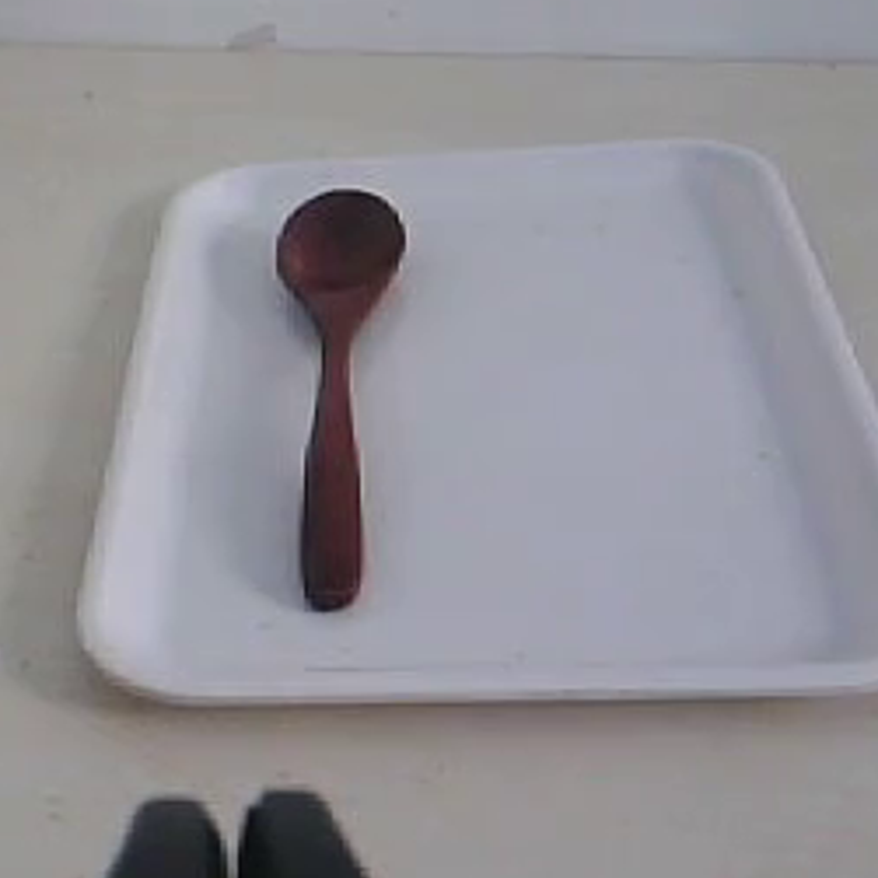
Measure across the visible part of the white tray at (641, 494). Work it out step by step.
Real size ≈ 19.7 cm
Edge pixels: (116, 431), (875, 415)
Size in the image = √((875 - 116)² + (431 - 415)²) = 759 px
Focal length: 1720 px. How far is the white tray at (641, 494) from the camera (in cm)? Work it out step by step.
Distance = focal length × real size / size in the image = 1720 × 19.7 / 759 = 44.6 cm
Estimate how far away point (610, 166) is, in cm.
57.4
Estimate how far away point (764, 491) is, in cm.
43.5
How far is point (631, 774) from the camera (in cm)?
36.1
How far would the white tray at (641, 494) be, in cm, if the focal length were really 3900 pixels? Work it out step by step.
Distance = focal length × real size / size in the image = 3900 × 19.7 / 759 = 101.2 cm
